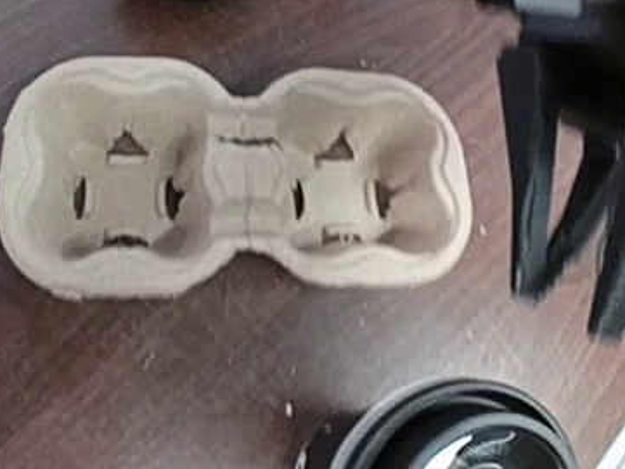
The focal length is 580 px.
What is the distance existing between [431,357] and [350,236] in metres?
0.076

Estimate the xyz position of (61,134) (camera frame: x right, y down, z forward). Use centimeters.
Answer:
(-11.9, -4.5, 25.5)

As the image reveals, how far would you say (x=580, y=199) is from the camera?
0.586 ft

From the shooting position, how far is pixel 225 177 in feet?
0.811

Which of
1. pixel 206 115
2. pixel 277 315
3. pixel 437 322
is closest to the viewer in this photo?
pixel 206 115

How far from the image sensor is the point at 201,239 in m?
0.252

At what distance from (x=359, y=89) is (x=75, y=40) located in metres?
0.158

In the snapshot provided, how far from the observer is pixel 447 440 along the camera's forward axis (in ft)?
0.497

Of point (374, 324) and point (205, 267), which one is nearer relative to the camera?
point (205, 267)

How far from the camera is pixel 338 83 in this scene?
0.901 ft

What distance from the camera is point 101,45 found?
29.4cm

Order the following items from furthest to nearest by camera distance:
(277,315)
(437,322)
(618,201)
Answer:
1. (437,322)
2. (277,315)
3. (618,201)

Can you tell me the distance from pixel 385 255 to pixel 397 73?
5.34 inches

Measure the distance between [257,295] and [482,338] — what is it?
12.5cm

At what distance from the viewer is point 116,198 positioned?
0.895ft

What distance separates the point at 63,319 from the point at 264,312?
0.316ft

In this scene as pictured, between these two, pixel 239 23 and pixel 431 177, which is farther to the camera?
pixel 239 23

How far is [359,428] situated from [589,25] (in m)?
0.133

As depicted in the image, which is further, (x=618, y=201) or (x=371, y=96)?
(x=371, y=96)

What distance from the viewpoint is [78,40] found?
291 millimetres

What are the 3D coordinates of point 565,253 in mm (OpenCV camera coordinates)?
(81, 7, 175)

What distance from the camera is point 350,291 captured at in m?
0.294

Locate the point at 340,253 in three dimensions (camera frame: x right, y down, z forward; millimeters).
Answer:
(12, 8, 256)
